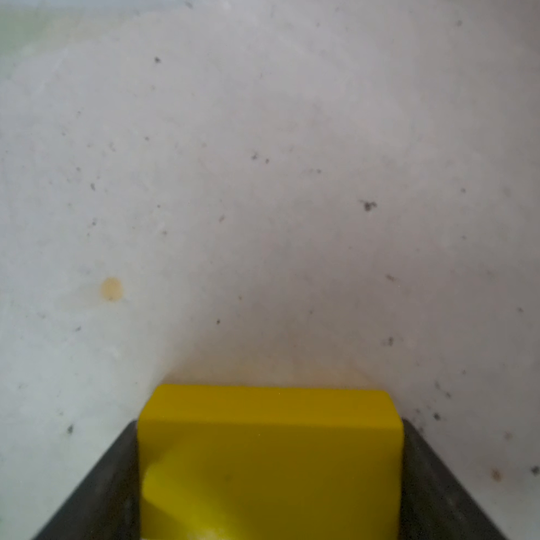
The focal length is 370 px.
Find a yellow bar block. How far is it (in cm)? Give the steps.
Pixel: (262, 463)
Edges: (139, 462), (401, 462)
Size in the image = 401 - 139 = 262 px
Actual size: about 5.8 cm
Distance = focal length * actual size / size in the image = 370 * 5.8 / 262 = 8.2 cm
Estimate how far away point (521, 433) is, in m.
0.10
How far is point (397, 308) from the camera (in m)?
0.10
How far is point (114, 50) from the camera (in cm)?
9.2
